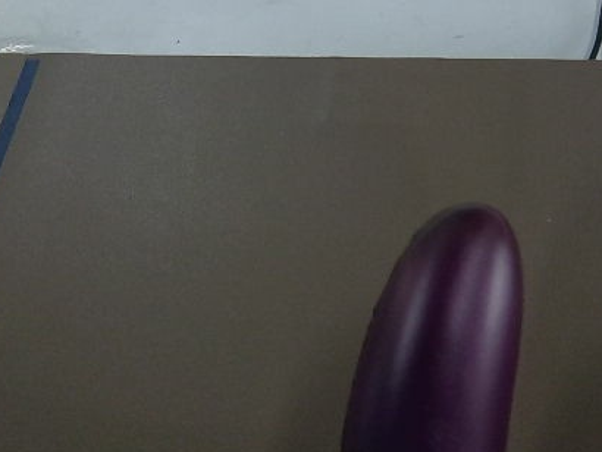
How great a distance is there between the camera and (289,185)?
0.29 m

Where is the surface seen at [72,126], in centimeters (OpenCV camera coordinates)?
(-11.3, -5.0, 34.4)

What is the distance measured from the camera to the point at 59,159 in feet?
1.11

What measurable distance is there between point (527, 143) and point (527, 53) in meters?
0.12

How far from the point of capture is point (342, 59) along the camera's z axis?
30.4cm

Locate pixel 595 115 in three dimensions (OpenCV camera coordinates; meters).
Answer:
(0.114, -0.043, 0.257)

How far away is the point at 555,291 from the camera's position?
0.24 meters

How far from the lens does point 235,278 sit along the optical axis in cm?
28.7

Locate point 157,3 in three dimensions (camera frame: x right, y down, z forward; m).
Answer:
(-0.099, -0.154, 0.469)

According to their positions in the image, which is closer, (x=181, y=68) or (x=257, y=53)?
(x=181, y=68)

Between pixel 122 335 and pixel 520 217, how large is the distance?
0.17m

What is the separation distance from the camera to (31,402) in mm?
301

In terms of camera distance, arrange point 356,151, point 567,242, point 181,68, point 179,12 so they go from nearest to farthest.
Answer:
point 567,242
point 356,151
point 181,68
point 179,12

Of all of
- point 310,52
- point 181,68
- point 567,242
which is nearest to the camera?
point 567,242

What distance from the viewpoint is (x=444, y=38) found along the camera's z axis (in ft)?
1.26

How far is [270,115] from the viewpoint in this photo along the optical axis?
1.008ft

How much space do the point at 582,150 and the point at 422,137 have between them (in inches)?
2.46

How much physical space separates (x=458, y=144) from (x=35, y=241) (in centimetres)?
20.0

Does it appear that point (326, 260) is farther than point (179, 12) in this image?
No

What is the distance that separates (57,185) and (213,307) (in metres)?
0.11

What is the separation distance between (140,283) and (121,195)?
0.149ft

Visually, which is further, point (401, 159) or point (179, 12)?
point (179, 12)

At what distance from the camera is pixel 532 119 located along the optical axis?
26.5cm
